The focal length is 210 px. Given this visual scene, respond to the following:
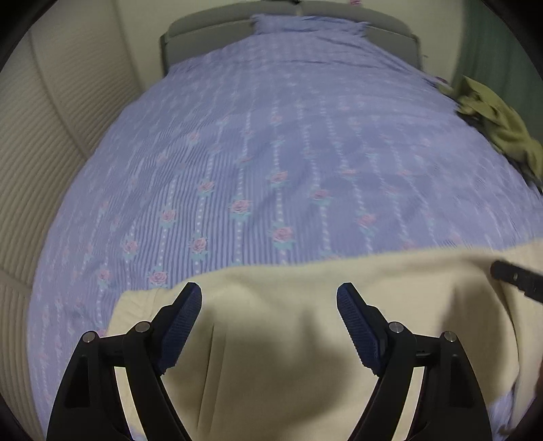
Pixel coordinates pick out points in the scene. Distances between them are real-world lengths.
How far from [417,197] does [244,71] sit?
0.699 metres

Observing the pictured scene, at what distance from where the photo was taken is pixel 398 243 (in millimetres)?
209

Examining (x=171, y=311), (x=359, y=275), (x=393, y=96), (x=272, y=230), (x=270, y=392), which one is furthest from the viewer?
(x=393, y=96)

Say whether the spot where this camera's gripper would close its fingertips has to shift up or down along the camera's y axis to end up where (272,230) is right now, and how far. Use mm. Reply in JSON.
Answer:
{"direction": "up", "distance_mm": 34}

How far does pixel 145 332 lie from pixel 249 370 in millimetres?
116

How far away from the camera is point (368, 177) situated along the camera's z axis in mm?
263

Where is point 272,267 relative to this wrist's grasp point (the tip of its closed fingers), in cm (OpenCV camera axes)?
(0.4, 0.2, 7.5)

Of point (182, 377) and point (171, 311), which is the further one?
point (182, 377)

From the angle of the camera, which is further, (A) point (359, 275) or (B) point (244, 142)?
(B) point (244, 142)

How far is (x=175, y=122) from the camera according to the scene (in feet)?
1.339

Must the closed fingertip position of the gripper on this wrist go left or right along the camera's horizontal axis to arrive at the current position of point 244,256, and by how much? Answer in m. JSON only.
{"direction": "left", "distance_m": 0.025}

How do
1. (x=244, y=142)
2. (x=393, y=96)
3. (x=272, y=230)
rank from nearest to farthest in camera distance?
(x=272, y=230) → (x=244, y=142) → (x=393, y=96)

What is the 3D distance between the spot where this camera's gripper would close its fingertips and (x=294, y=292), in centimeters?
6.7

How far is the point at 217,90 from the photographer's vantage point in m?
0.495

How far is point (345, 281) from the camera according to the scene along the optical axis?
19.0 cm

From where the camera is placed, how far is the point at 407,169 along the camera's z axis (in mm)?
269

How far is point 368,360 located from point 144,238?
0.273 meters

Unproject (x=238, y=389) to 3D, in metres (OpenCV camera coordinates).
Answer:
(-0.025, 0.132, 0.135)

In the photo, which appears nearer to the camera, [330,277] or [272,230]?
[330,277]

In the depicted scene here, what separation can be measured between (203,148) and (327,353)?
34.3 cm

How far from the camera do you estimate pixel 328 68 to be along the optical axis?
0.577 meters

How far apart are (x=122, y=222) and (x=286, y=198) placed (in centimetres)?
24.7

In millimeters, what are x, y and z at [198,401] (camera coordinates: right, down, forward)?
(-60, 145, 126)

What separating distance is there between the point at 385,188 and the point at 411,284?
13.8cm

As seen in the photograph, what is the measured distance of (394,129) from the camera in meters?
0.327

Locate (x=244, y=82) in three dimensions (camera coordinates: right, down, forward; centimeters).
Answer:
(-7.1, -44.2, 50.8)

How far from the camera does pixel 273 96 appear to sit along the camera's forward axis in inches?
16.63
